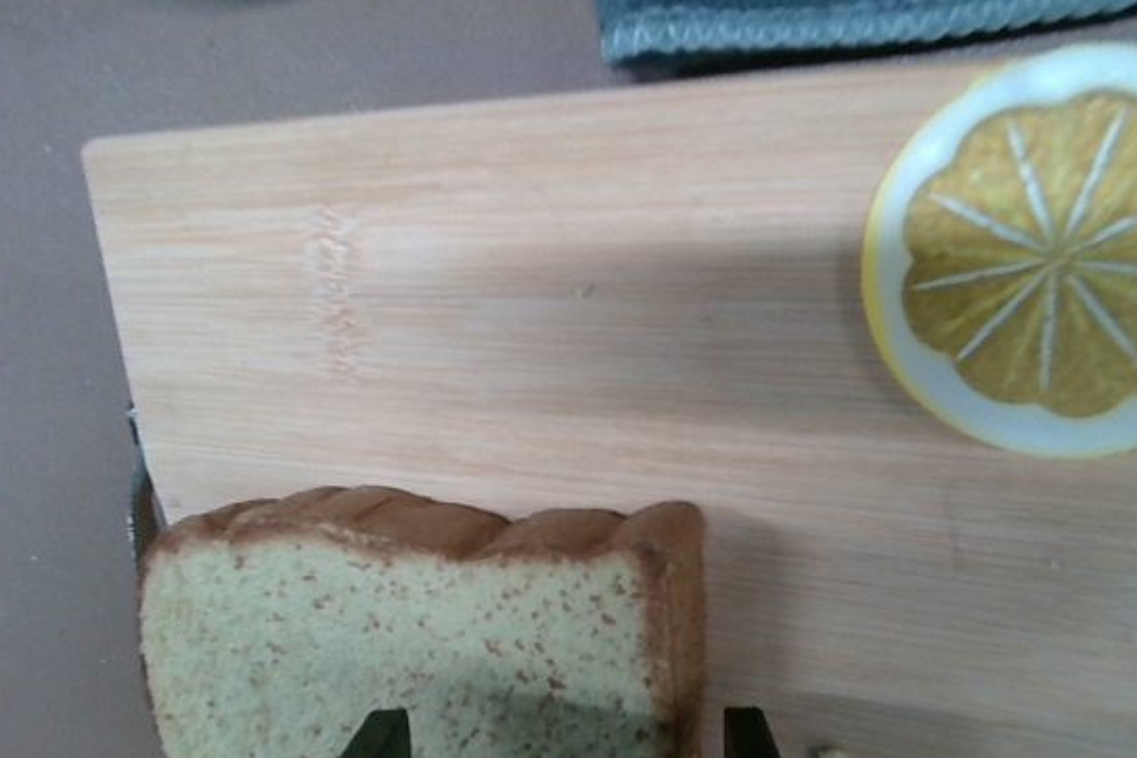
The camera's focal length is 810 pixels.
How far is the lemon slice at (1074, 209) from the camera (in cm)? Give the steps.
Physical size ≈ 5.9 cm
Edges: (1074, 47), (1074, 455)
Apparent size = 455 − 47 = 408 px
Distance = focal length × physical size ÷ apparent size = 810 × 5.9 ÷ 408 = 11.7 cm
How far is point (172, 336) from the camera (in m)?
0.191
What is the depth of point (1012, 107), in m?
0.115
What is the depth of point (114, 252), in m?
0.191
